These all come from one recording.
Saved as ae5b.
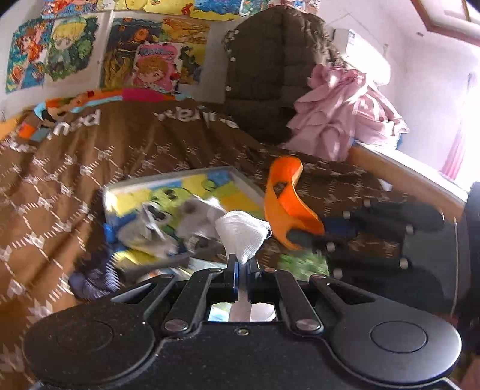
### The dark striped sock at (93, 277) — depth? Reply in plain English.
I'd estimate 25.7 centimeters.

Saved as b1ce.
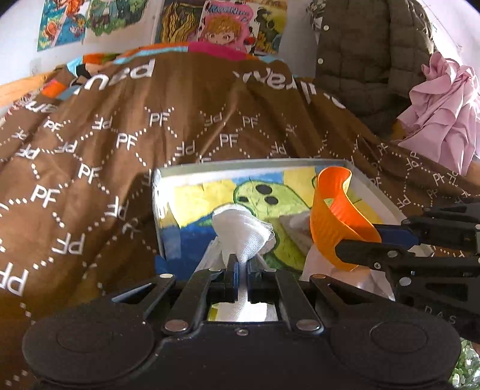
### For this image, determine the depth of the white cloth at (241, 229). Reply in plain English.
Maybe 14.7 centimeters.

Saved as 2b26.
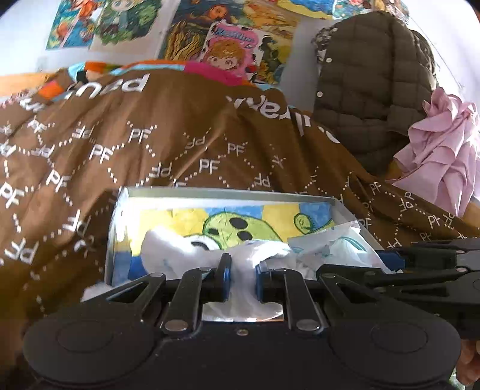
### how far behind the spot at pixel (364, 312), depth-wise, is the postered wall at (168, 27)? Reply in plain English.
The gap is 55.6 centimeters.

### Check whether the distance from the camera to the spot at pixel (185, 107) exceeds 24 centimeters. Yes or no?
Yes

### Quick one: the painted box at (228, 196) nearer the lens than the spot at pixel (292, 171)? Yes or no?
Yes

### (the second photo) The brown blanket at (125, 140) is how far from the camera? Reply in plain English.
About 27.6 centimeters.

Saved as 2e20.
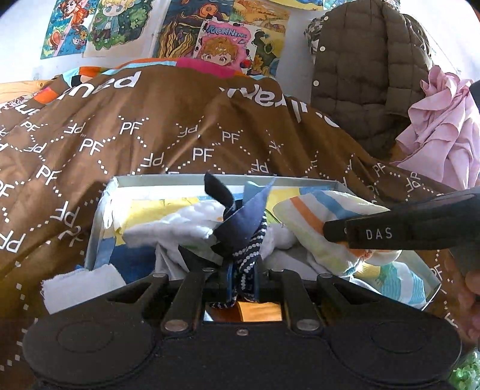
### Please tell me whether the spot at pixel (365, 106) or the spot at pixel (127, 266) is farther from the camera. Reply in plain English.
The spot at pixel (365, 106) is deeper.

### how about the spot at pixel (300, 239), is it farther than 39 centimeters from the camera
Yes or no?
No

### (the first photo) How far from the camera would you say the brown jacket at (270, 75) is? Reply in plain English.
That's 76.5 centimeters.

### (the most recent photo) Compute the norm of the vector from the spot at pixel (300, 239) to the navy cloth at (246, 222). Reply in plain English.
Around 8.3 centimeters, point to point.

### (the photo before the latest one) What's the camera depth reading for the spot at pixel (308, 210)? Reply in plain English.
35.9 centimeters or so.

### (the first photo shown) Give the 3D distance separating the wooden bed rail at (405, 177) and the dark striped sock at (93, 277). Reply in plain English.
71.4 centimeters

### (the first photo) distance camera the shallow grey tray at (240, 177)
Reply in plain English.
About 59.0 centimeters from the camera.

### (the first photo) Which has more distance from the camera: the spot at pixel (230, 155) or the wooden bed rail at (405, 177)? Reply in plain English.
The more distant is the spot at pixel (230, 155).

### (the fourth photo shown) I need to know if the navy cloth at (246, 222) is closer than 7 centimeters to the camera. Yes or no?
No

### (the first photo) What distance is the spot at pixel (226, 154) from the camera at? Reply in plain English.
I'd say 64.7 centimeters.

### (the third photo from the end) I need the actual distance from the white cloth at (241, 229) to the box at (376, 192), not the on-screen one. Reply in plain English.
My estimate is 30.7 centimeters.

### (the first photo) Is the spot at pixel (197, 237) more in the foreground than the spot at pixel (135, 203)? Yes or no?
Yes

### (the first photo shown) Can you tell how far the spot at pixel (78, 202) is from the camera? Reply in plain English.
Maybe 37.2 centimeters.

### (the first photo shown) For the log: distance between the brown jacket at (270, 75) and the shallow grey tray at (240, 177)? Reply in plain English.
That's roughly 48.3 centimeters.

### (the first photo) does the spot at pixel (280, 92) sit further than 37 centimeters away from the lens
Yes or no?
Yes

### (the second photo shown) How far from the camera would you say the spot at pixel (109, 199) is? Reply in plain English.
Estimated at 22.6 centimeters.

